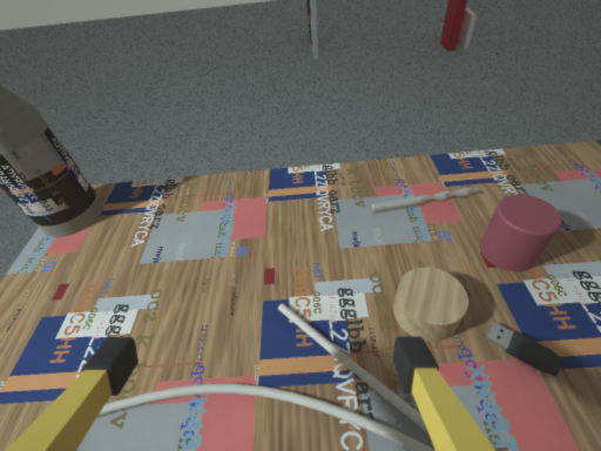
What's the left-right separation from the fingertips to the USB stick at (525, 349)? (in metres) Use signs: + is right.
0.145

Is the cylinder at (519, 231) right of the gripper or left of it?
right

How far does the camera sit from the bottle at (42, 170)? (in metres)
0.264

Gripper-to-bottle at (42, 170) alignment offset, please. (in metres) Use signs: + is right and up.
[-0.189, 0.044]

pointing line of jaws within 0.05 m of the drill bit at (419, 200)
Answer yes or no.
No

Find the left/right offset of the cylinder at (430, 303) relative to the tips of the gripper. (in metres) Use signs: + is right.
0.094

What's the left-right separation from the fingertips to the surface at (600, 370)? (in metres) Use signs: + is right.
0.187

